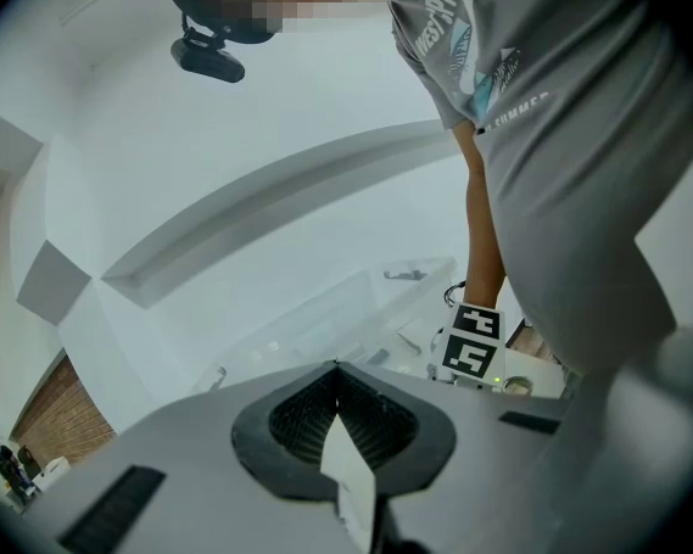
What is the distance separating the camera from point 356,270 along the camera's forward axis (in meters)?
0.684

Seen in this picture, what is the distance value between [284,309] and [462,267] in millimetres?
825

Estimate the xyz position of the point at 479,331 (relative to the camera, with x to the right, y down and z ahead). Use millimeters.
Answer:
(134, 56, 161)

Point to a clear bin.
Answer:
(355, 311)

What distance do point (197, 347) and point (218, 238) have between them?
41.7cm

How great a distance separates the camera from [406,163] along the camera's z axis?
697 millimetres

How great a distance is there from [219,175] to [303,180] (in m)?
0.288

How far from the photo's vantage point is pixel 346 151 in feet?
1.921

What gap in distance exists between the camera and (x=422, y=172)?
722mm

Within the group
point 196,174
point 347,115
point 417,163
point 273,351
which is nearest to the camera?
point 196,174

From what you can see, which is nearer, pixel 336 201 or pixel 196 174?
pixel 196 174

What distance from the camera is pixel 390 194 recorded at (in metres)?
0.691

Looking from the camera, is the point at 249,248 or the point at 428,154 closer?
the point at 249,248

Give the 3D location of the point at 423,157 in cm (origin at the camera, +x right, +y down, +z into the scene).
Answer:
(35.7, -54.2, 71.7)

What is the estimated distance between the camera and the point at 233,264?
1.847 ft

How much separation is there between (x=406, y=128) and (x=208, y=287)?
0.938 m

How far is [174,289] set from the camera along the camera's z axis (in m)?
0.506

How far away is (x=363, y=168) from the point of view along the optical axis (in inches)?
25.64
